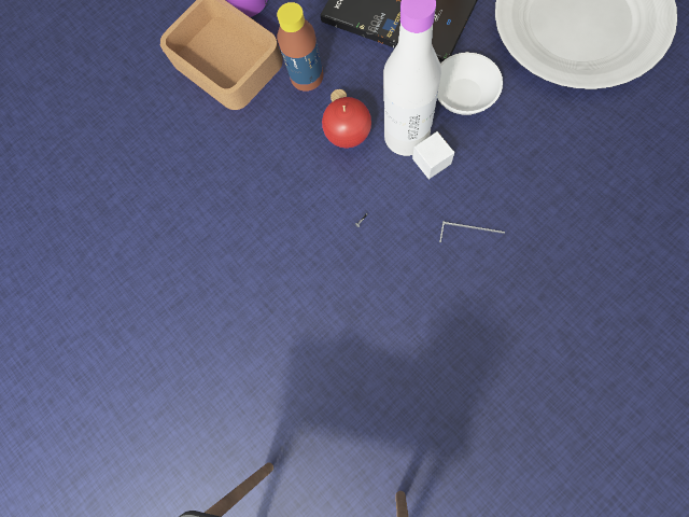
distance camera the tray seen at x=222, y=52
Tell me briefly. Answer: 26.6 inches from the camera.
What depth would a depth sensor at the camera report for the cube seen at x=433, y=155? Answer in a sentence. Answer: I'd estimate 22.7 inches.
If I'm looking through this camera, how far away is the surface at x=234, y=495? Tell me briefly. Answer: Close to 16.1 inches.
depth of the bottle seen at x=299, y=47
Answer in a sentence. Answer: The depth is 22.4 inches.
Of the two, the surface at x=267, y=81 and the surface at x=388, y=417, which is closest to the camera? Tell me briefly. Answer: The surface at x=388, y=417, by the look of it.
Estimate the real-world distance between the bottle seen at x=299, y=47 and the surface at x=600, y=269. Tell me briefly. Answer: Straight line: 17.8 inches.
